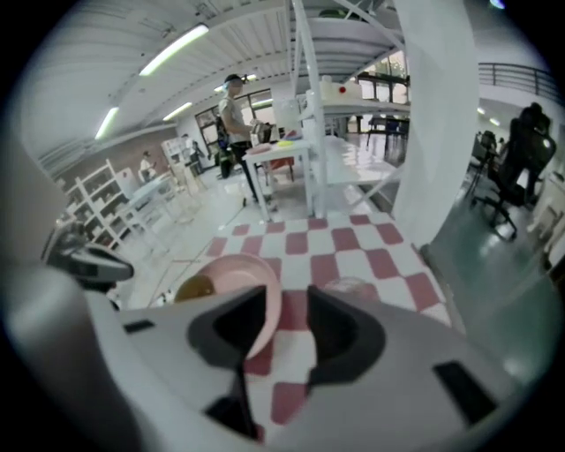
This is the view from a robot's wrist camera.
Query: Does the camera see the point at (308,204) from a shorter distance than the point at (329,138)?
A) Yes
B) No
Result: A
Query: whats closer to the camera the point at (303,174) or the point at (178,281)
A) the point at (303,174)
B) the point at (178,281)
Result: B
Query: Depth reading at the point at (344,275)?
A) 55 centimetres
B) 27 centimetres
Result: B
